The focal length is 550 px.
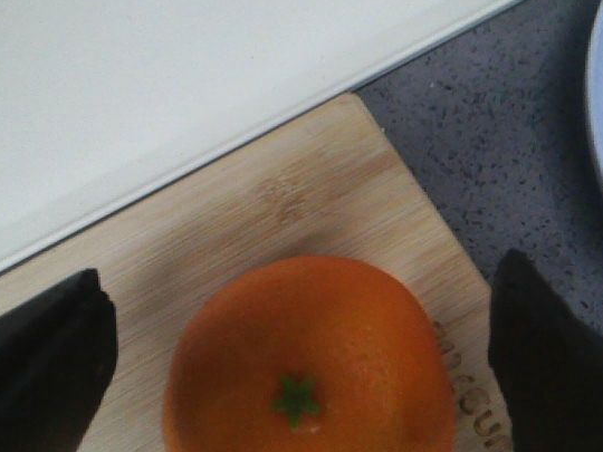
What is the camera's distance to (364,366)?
12.1cm

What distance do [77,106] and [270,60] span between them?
80 millimetres

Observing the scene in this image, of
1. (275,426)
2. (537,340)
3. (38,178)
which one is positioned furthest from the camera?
(38,178)

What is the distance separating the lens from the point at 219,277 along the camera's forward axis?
190 millimetres

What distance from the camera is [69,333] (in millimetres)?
87

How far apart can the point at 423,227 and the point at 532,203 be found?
0.150ft

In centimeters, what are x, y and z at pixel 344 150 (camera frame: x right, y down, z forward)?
(1.6, -2.8, 20.0)

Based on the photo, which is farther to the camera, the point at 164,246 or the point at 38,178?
the point at 38,178

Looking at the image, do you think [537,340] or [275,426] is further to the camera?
[275,426]

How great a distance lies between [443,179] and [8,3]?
0.653 ft

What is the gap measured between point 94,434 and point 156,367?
0.088 ft

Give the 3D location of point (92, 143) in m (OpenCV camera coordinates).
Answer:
(-0.082, -0.033, 0.217)

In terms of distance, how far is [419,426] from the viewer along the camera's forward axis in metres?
0.122

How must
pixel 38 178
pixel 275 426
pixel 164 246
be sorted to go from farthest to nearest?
pixel 38 178, pixel 164 246, pixel 275 426

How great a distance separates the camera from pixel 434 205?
20.3cm

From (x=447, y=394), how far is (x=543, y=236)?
91 mm

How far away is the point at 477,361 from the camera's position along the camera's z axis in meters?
0.179

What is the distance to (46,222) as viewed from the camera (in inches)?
8.06

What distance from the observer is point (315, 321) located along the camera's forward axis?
0.412 ft

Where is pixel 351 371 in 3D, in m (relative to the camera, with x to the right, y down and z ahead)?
(0.011, 0.031, 0.120)

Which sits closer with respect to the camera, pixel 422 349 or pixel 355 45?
pixel 422 349

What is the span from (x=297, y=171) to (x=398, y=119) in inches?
1.87

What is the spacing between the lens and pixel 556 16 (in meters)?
0.222
